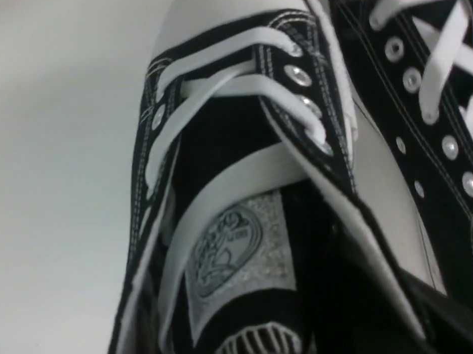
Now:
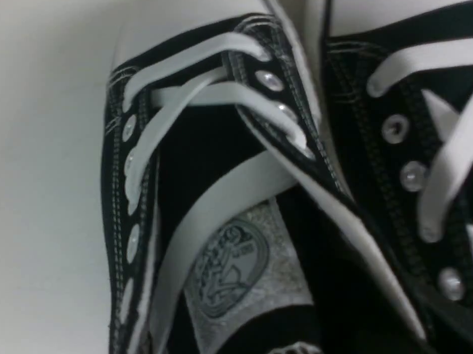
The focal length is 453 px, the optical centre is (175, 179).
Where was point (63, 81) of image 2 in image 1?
[116, 49]
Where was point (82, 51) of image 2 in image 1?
[130, 23]
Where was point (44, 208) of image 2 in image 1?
[114, 153]
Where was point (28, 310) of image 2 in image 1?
[111, 234]
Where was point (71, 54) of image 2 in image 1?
[121, 27]
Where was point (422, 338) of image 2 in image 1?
on the gripper
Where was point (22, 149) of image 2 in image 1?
[91, 108]
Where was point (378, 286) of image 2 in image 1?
on the gripper
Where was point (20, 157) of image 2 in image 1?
[89, 115]
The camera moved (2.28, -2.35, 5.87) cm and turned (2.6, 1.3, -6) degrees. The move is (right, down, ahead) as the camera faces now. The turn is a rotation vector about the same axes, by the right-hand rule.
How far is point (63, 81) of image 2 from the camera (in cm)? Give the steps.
Same point in image 1: (116, 49)
Lens distortion: small
With the camera's turn undone = (116, 49) rotated by (-2.6, -1.3, 6) degrees = (119, 65)
Shift in x = 119 - 63 = 56 px
Pixels from centre = 119 - 175 = -56 px
Depth = (focal length * move right - pixels from centre * move ahead) / shift = (453 * 2.28 - (-56) * 5.87) / 56 = (1032.84 - (-328.72)) / 56 = 1361.56 / 56 = 24.3 cm
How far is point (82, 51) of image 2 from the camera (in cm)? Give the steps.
Same point in image 1: (130, 23)
Lens distortion: small
With the camera's turn undone = (130, 23) rotated by (-2.6, -1.3, 6) degrees = (136, 41)
Shift in x = 136 - 82 = 54 px
Pixels from centre = 136 - 175 = -39 px
Depth = (focal length * move right - pixels from centre * move ahead) / shift = (453 * 2.28 - (-39) * 5.87) / 54 = (1032.84 - (-228.93)) / 54 = 1261.77 / 54 = 23.4 cm
